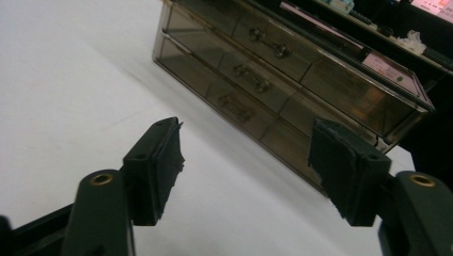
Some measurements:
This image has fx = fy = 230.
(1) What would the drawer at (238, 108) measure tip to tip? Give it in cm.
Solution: 7
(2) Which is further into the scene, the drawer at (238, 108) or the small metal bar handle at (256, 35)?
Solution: drawer
